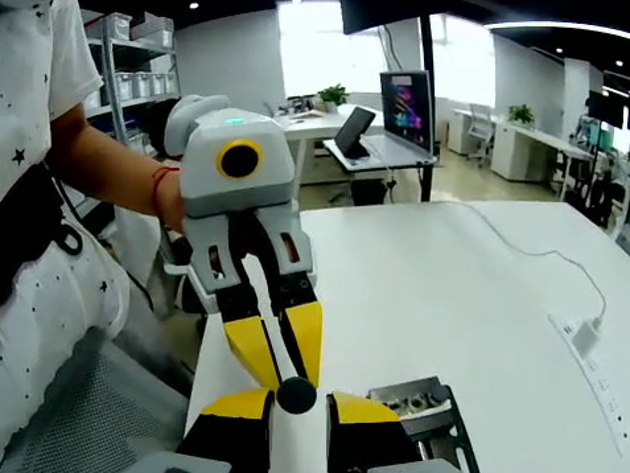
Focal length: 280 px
From the camera's viewpoint, is the stopper located at [297, 395] closer in than the spot at pixel [381, 52]?
Options: No | Yes

Yes

Would you say the spot at pixel [126, 219] sits under 0.5 m away from the camera?
Options: No | Yes

No

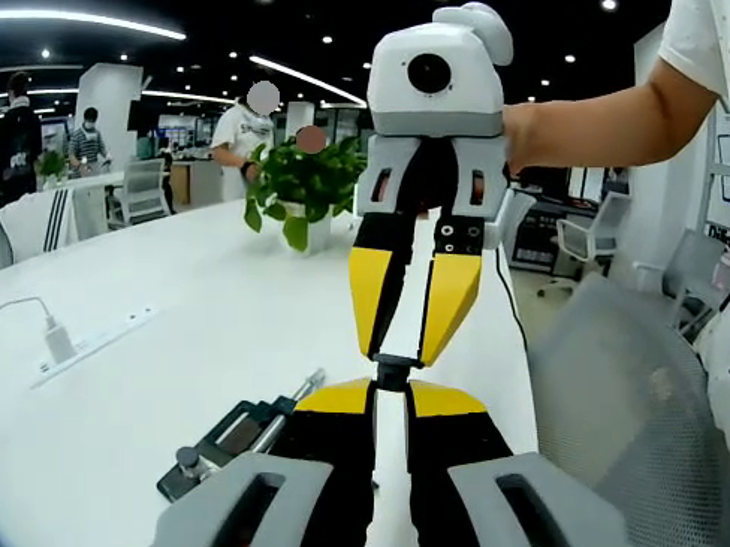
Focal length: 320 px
From the camera's viewpoint, is the spot at pixel [519, 244] closer in than the small dark rubber stopper located at [392, 371]?
Options: No | Yes

No

Would you say the spot at pixel [243, 386] sits under 0.19 m away from the camera?
Options: Yes | No

No

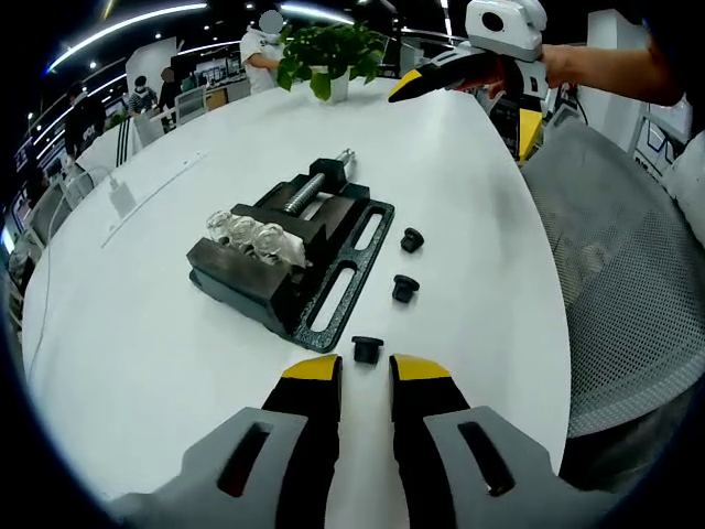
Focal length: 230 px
From the camera's viewpoint, is the stopper located at [366, 348] closer in than the spot at pixel [443, 219]?
Options: No | Yes

Yes

Would you say the spot at pixel [193, 364] sits under 0.29 m away from the camera?
Options: No | Yes

Yes

